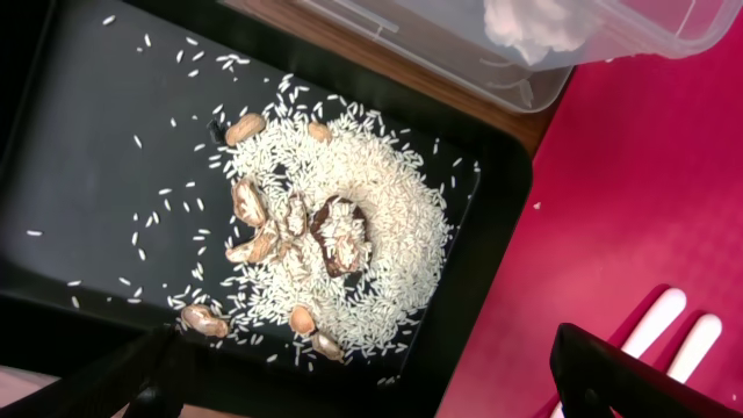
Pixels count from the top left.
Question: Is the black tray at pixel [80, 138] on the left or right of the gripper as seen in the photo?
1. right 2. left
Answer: 2. left

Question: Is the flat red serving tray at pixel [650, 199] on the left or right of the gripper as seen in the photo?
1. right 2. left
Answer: 1. right

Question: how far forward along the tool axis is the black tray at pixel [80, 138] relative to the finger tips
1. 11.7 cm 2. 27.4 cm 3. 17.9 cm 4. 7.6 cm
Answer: 1. 11.7 cm

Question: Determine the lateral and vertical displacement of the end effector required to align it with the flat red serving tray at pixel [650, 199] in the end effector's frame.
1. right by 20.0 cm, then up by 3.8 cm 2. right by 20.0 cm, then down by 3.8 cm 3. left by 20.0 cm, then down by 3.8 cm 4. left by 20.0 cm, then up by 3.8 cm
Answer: 2. right by 20.0 cm, then down by 3.8 cm

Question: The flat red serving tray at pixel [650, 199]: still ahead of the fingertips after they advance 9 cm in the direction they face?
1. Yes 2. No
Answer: 1. Yes

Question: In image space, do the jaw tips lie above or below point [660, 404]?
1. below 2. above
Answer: 2. above

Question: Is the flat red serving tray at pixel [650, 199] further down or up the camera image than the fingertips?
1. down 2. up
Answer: 2. up

